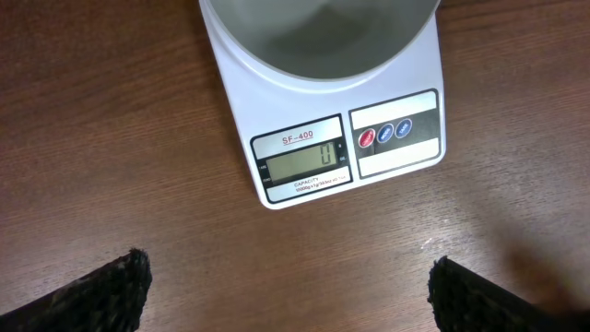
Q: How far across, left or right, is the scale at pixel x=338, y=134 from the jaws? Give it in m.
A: 0.032 m to the right
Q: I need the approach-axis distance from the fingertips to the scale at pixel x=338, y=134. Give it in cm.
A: About 13.8 cm
